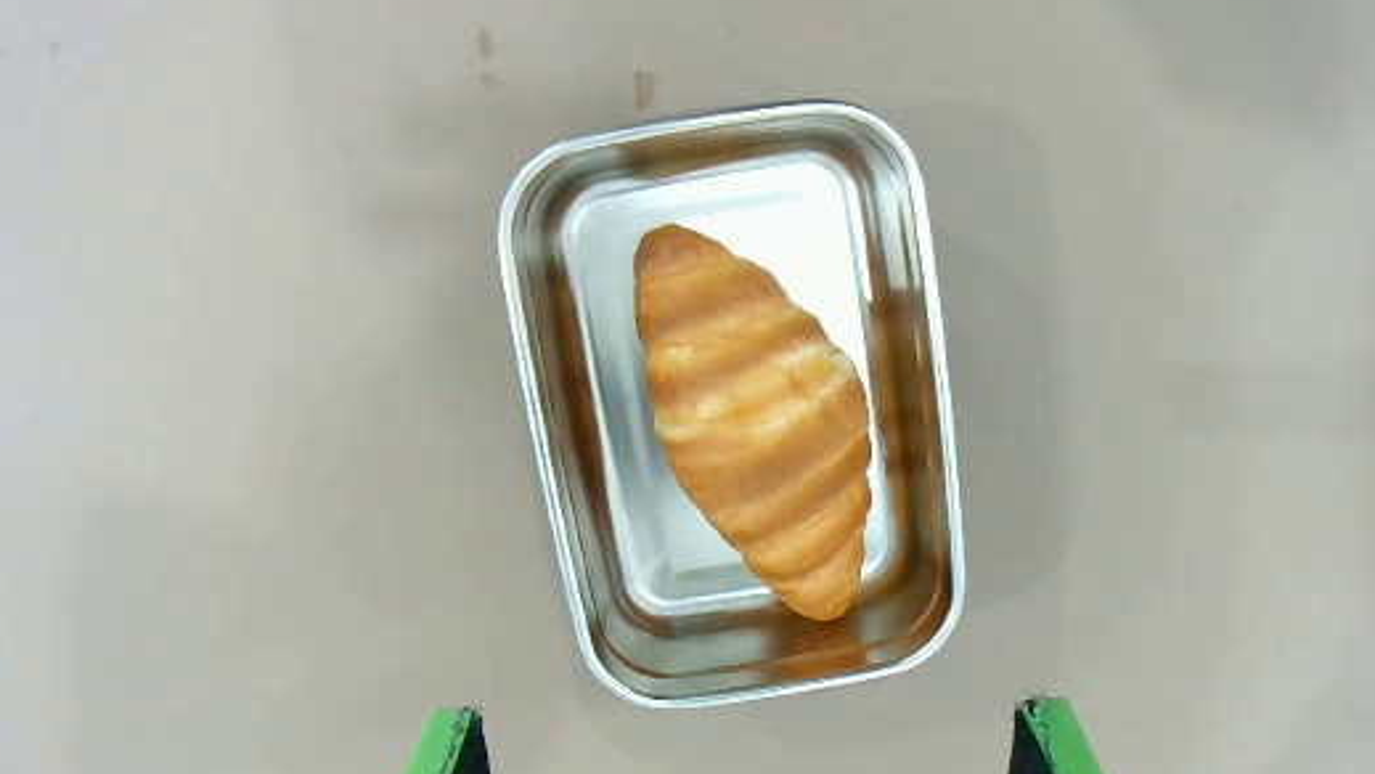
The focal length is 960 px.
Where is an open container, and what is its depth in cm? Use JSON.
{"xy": [621, 512], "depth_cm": 35.0}
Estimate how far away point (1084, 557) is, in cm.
35.8
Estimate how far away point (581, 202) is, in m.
0.320
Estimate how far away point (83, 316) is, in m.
0.329
